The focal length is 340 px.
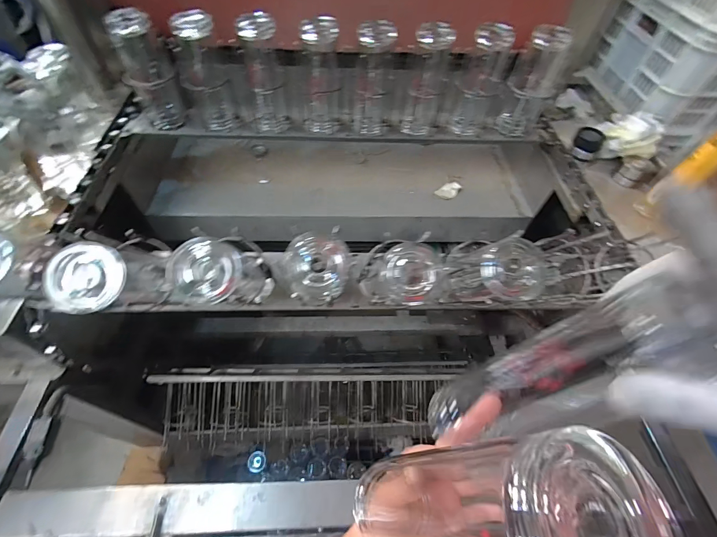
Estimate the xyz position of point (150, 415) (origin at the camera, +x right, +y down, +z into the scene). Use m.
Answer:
(-0.678, 0.478, 1.081)

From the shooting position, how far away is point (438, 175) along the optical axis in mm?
971

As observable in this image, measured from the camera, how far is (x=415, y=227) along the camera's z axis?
2.795 feet

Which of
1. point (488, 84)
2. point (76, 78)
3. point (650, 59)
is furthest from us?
point (650, 59)

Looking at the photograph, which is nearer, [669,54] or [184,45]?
[184,45]

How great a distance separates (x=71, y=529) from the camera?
0.505 metres

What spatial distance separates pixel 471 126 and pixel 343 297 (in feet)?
1.798

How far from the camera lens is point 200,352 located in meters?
1.161

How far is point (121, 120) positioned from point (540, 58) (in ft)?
3.095

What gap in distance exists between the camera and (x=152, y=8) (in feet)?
2.873

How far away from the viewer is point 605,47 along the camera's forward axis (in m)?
1.020

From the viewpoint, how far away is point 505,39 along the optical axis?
65.3cm

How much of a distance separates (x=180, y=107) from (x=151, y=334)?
69.5 centimetres

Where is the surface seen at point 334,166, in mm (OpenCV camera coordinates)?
(-71, -299, 979)

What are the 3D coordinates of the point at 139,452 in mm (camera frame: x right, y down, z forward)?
(-890, 748, 1349)

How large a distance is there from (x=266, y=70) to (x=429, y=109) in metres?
0.360

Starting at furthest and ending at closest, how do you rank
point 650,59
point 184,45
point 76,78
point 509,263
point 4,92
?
point 650,59, point 76,78, point 184,45, point 4,92, point 509,263

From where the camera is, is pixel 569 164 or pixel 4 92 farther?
pixel 569 164

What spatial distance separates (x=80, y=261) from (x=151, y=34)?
53.6 cm

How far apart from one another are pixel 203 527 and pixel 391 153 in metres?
0.970

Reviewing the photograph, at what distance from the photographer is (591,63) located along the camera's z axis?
3.488 ft

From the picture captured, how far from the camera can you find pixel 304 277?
55.1 centimetres

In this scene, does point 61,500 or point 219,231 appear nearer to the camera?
point 61,500
